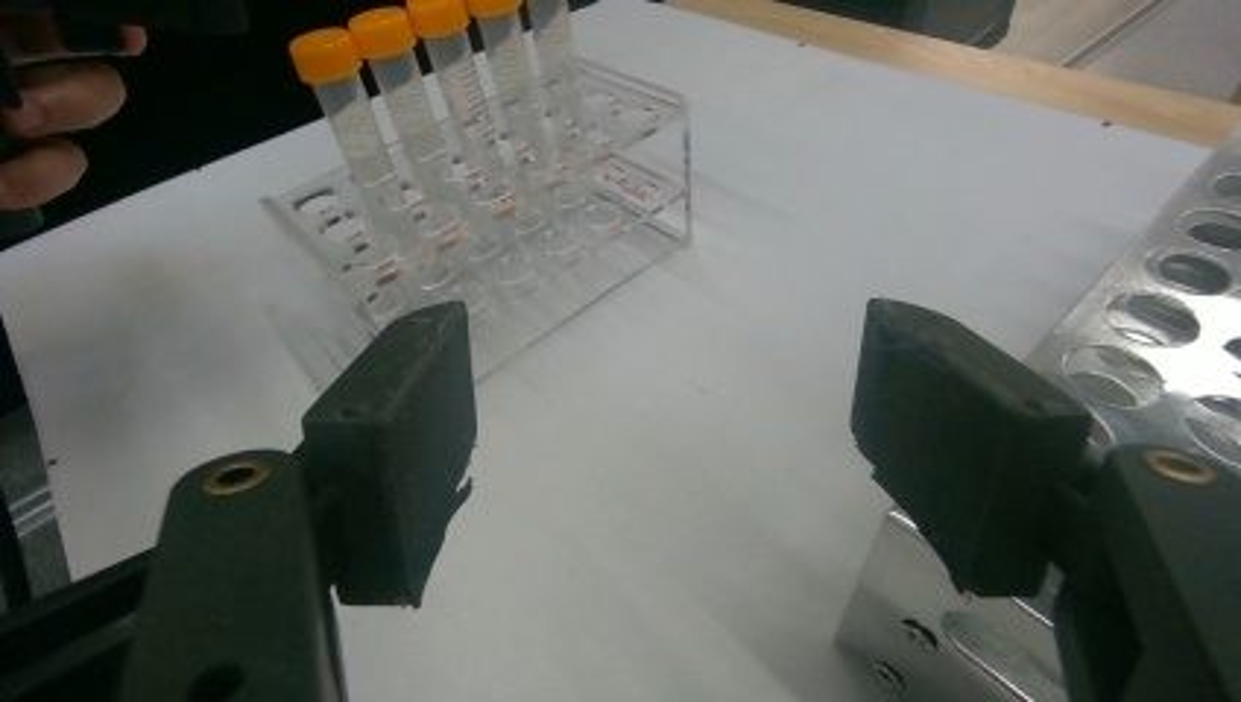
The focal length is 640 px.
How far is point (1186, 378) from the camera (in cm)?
13.8
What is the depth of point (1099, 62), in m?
1.784
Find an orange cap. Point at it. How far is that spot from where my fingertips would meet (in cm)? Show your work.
Where the fingertips would meet: at (670, 387), depth ≈ 11.2 cm
Orange cap: at (320, 51), depth ≈ 20.9 cm
Ahead = object depth − fingertip depth = 20.9 − 11.2 = 9.7 cm
Right of the fingertips ≈ -10.8 cm
Down from the fingertips ≈ -10.6 cm
Total distance = √(ahead² + right² + down²) = √(9.7² + (-10.8)² + (-10.6)²) = 18.0 cm
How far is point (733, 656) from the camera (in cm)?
17.9
